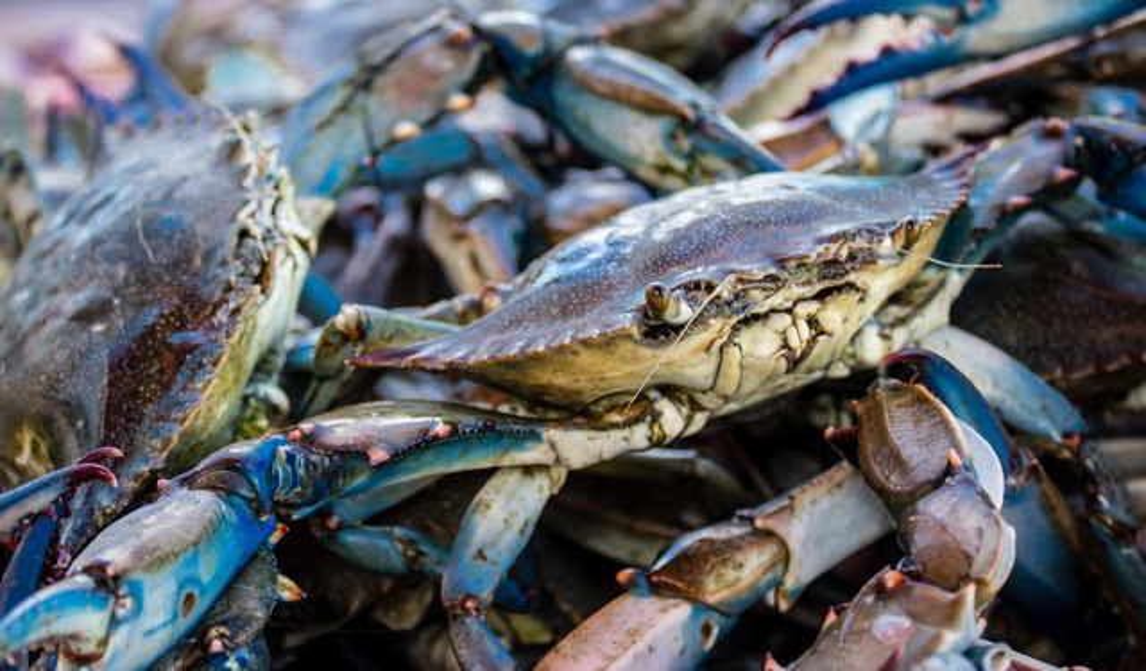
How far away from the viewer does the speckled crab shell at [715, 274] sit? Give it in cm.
~38.3cm
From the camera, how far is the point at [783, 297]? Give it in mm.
~385mm
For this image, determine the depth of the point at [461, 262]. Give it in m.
~0.535m
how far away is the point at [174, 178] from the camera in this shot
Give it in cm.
~45.8cm
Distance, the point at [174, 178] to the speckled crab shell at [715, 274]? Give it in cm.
~15.3cm
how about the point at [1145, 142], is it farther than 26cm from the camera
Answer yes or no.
Yes
